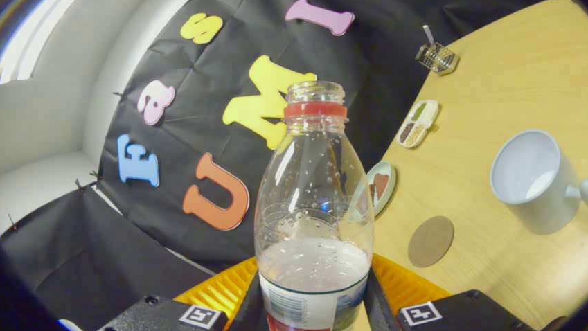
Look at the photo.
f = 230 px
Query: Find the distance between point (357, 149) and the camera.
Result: Around 806 mm.
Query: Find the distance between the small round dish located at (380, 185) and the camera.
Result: Around 601 mm.
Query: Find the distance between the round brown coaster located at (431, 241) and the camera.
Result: Around 302 mm.
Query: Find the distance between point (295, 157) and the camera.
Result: Around 98 mm.
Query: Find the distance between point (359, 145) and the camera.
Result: Around 804 mm.
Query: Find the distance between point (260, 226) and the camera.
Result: Around 102 mm.
